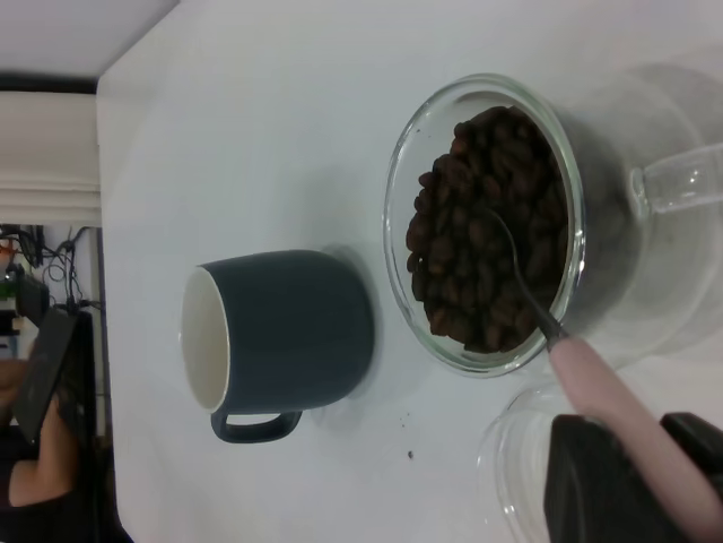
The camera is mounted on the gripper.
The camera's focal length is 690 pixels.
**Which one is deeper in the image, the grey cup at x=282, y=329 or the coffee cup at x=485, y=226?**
the grey cup

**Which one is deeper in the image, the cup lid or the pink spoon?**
the cup lid

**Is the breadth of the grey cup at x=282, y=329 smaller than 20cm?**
yes

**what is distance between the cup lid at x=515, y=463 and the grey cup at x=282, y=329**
13.1cm

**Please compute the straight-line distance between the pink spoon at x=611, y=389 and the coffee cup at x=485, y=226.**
9.6cm

